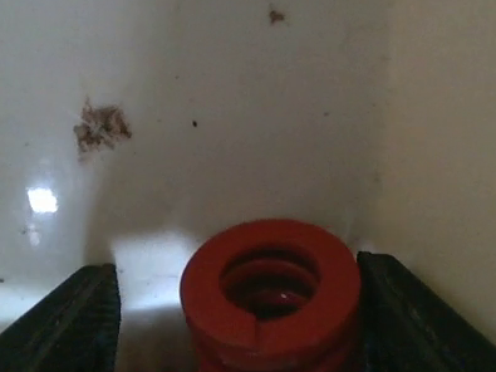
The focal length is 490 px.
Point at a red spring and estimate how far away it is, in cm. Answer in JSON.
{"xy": [271, 285], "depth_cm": 9.3}
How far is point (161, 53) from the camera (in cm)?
8.3
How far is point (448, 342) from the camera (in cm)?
5.9
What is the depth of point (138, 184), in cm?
9.0
